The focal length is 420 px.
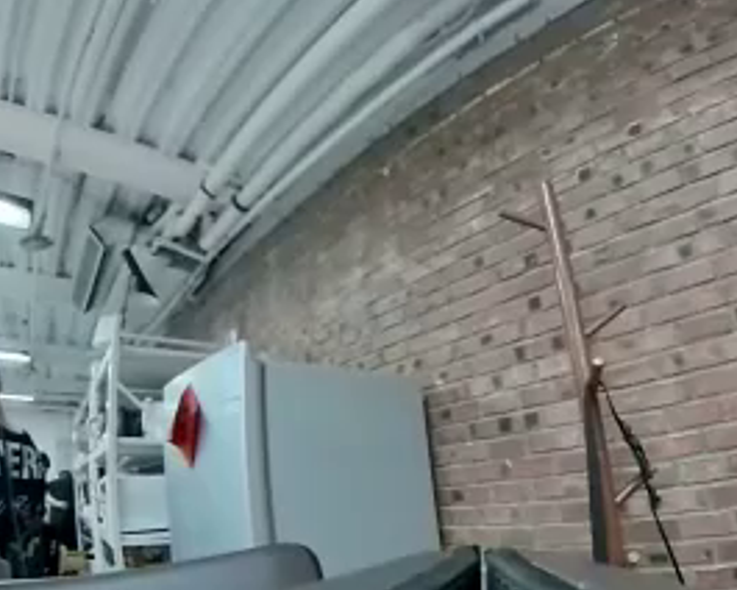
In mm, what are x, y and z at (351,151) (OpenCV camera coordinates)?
(-87, -635, 1867)

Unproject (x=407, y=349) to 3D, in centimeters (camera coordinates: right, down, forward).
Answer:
(12.1, 17.3, 133.9)

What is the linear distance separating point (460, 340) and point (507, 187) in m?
0.469

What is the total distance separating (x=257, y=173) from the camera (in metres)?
1.896

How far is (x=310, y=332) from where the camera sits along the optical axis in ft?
5.990

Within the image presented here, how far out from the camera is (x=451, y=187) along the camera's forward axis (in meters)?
1.339

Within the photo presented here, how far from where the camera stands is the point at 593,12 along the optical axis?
105.5 cm

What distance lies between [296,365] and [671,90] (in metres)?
1.116

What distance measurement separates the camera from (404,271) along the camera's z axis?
4.685 feet

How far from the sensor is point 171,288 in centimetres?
300.1

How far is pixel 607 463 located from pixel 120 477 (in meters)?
1.906

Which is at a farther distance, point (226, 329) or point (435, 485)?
point (226, 329)

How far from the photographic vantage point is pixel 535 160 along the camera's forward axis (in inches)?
43.46

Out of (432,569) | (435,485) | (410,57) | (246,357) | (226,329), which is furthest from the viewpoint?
(226,329)

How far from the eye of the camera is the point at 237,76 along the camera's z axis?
1862 mm

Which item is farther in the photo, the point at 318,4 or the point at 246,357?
the point at 318,4

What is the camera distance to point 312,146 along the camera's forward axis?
1722mm

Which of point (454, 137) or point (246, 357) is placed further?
point (454, 137)

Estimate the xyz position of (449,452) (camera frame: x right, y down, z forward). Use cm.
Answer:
(21.7, 44.6, 112.2)

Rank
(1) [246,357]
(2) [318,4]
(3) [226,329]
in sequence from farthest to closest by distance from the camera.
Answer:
(3) [226,329], (2) [318,4], (1) [246,357]

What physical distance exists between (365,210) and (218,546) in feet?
4.166

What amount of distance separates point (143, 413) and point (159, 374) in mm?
319

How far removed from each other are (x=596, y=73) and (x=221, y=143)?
74.82 inches
